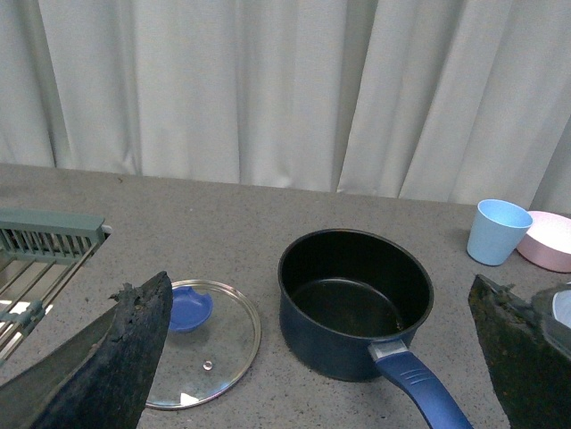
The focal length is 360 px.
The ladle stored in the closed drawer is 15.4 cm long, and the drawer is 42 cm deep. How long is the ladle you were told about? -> 15.4 cm long
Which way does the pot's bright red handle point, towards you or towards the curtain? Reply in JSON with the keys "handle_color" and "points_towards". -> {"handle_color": "blue, not red", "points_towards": "you"}
Tell me the distance from the viewpoint to the spot at pixel (161, 99). -> 25.3 inches.
what is the distance from camera to the spot at pixel (456, 211) minus the distance to the spot at pixel (184, 404) -> 13.8 inches.
From the camera's point of view, how much farther is the dish rack near (45, 236) than the blue knob near (189, 307)? -> 8.5 inches.
Which sits further from the lens, the spot at pixel (227, 205) or the spot at pixel (64, 407)? -> The spot at pixel (227, 205).
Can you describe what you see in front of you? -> A dark pot with a blue handle sits between my gripper's fingers on a grey surface, with a glass lid beside it, a rack on the left, light blue and pink containers on the right, and a pale curtain behind.
